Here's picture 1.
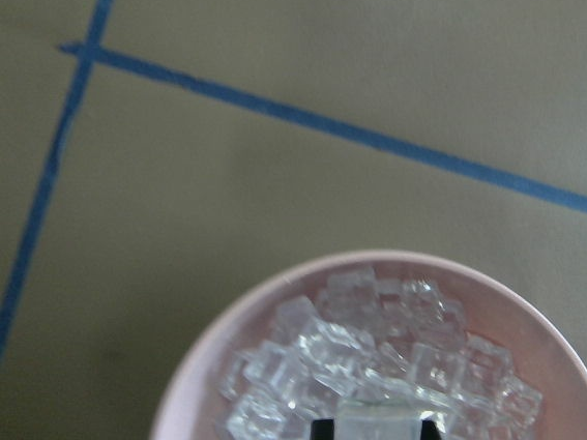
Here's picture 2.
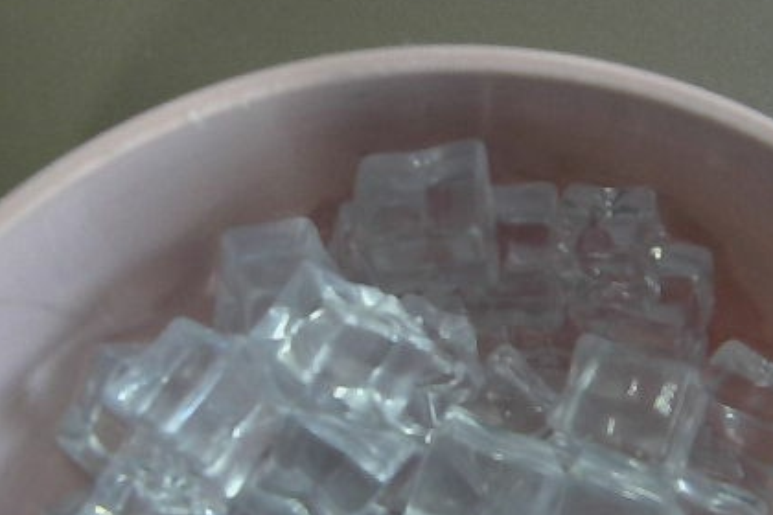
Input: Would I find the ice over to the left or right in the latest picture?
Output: Right
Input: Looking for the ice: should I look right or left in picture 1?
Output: Right
